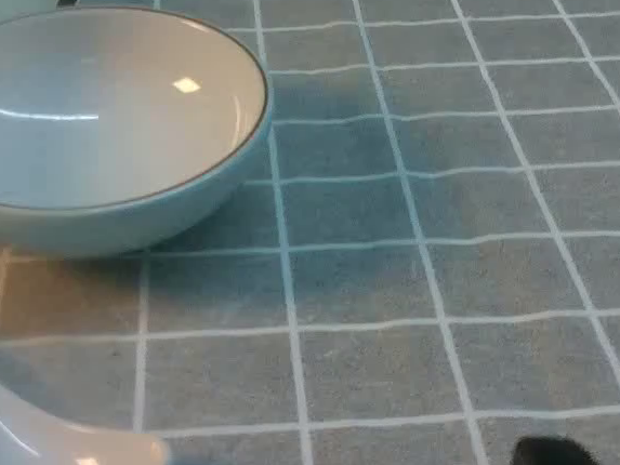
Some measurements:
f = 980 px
Between the point at 189,415 and the spoon at 13,430, how far is it, in centimeters? A rough figure will do.
Answer:
5 centimetres
Which object, the spoon at 13,430 or the point at 325,77, has more distance to the camera?
Answer:
the point at 325,77
Which one is more in the foreground, the point at 215,357 or the point at 213,229?
Answer:
the point at 215,357
